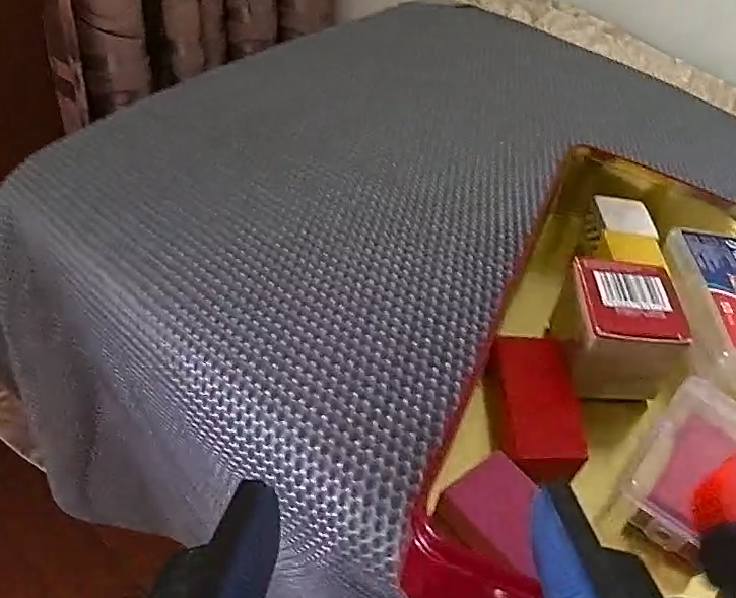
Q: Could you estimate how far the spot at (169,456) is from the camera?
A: About 0.338 m.
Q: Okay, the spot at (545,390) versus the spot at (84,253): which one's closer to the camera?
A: The spot at (545,390).
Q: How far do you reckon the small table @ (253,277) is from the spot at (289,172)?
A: About 0.093 m.
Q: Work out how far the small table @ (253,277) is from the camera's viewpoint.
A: About 0.301 m.
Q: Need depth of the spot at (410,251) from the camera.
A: About 0.321 m.
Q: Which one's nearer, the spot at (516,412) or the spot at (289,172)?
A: The spot at (516,412).
